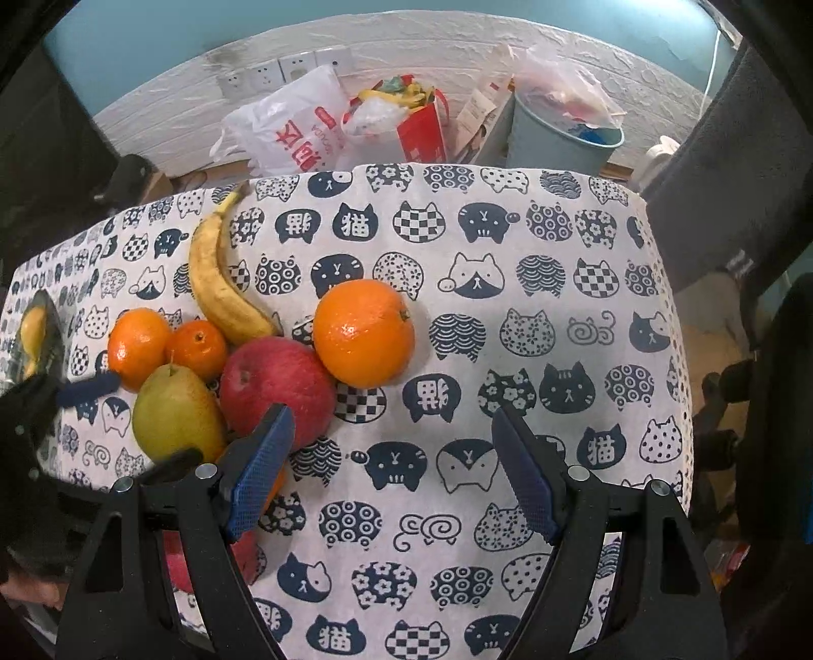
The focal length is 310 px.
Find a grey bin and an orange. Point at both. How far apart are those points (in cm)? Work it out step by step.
Grey bin: at (559, 136), depth ~ 41.4 cm
Orange: at (364, 333), depth ~ 16.4 cm
Offset across the image ~ 45.4 cm
Depth offset = 41.4 - 16.4 = 25.0 cm
Total distance = sqrt(offset across the image**2 + depth offset**2) = sqrt(45.4**2 + 25.0**2) = 51.8 cm
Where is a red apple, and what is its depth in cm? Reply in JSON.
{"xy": [277, 385], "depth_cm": 15.2}
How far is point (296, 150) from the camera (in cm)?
56.4
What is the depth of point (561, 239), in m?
0.22
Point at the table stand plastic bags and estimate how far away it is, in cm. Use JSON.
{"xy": [289, 132], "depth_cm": 53.2}
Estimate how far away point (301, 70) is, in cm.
50.9
